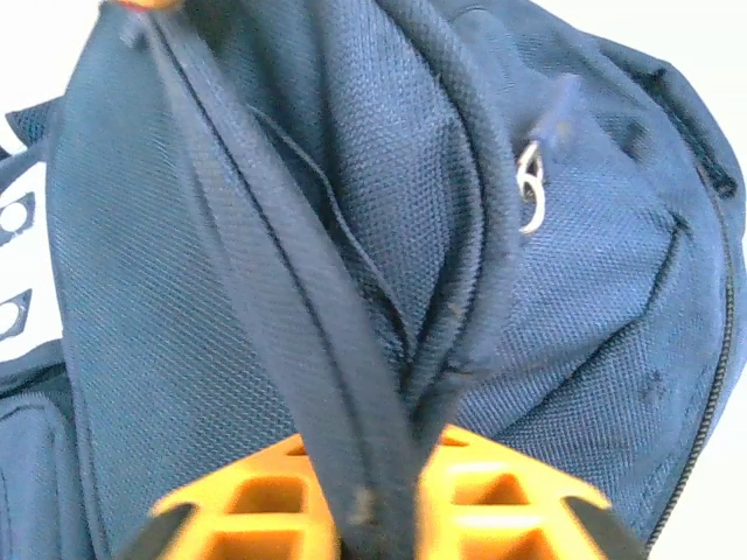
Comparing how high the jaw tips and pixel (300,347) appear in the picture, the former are lower.
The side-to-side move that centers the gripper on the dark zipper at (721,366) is 113 mm right.
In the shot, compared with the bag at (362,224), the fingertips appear lower.
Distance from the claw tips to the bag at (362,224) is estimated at 47 mm.
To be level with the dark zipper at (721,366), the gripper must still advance 50 mm.
